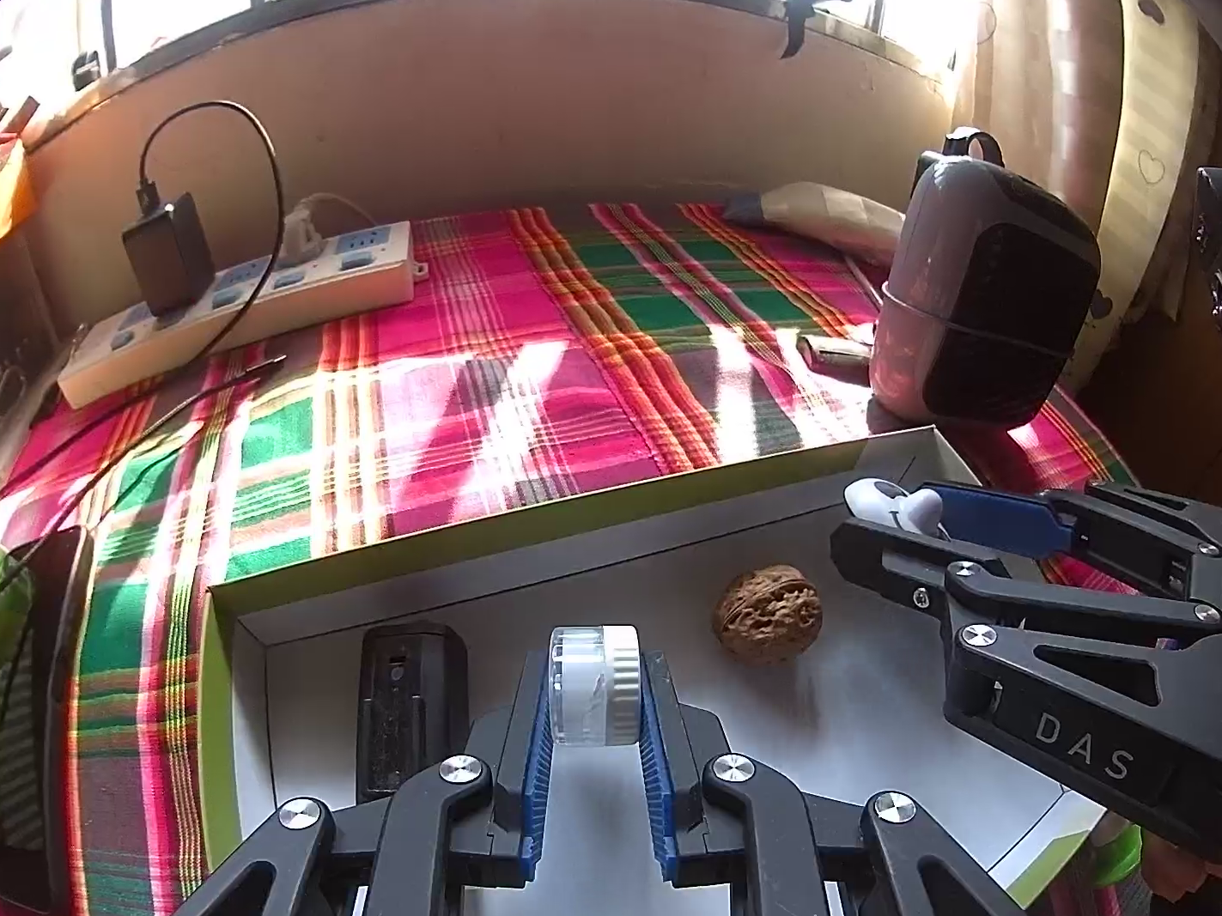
- To move the toy toward the frame edge it is already nearest, should the wrist yaw right or left? Format: JSON
- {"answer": "left"}
- Which side edge, left or right, could the toy reach with the shorter sideways trip? Format: JSON
- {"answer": "right"}
- If a waterline drawn on the image rose steadily from its bottom edge, which of the toy or the white cap located at column 596, row 685 would it reach last? Format: JSON
- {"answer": "the toy"}
- If the image were displayed upside down on a monitor, which of the toy or the white cap located at column 596, row 685 would a viewer see further up the screen? Format: JSON
- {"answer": "the white cap"}
